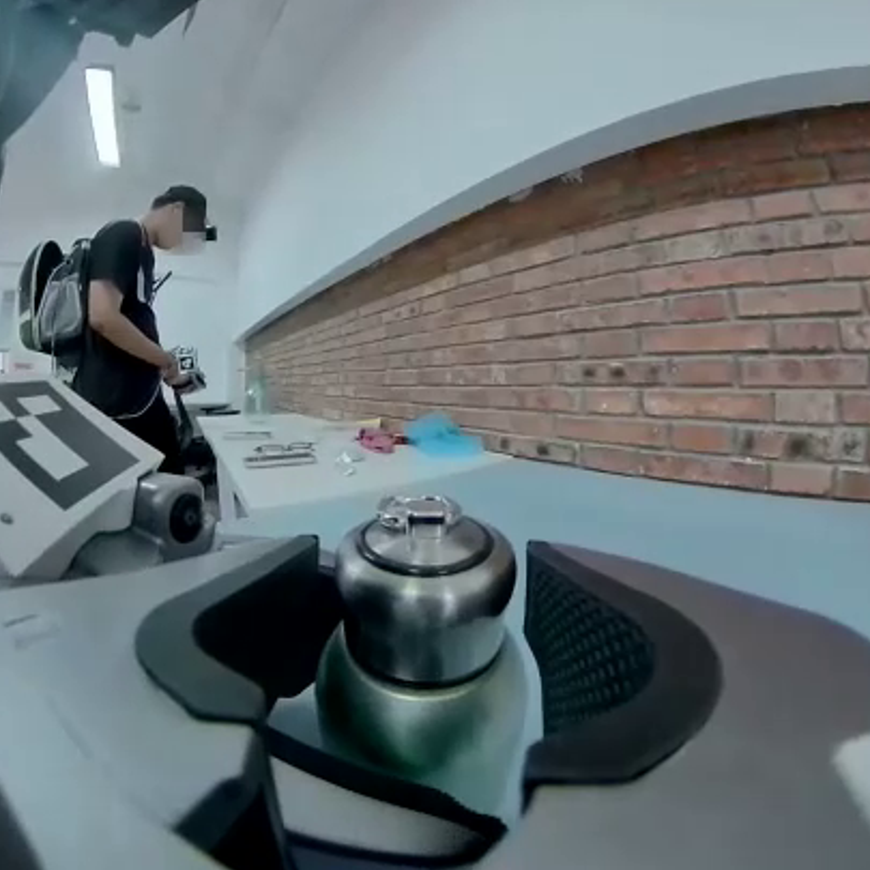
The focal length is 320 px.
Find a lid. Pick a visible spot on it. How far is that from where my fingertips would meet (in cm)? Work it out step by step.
Where the fingertips would meet: pixel (396, 550), depth ≈ 10.7 cm
Lid: pixel (424, 538), depth ≈ 8.0 cm
Ahead = object depth − fingertip depth = 8.0 − 10.7 = -2.7 cm
Right of the fingertips ≈ 0.9 cm
Down from the fingertips ≈ -1.7 cm
Straight-line distance = √(ahead² + right² + down²) = √((-2.7)² + 0.9² + (-1.7)²) = 3.3 cm
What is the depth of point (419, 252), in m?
1.025
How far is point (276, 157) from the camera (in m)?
2.278
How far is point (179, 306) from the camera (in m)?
2.982
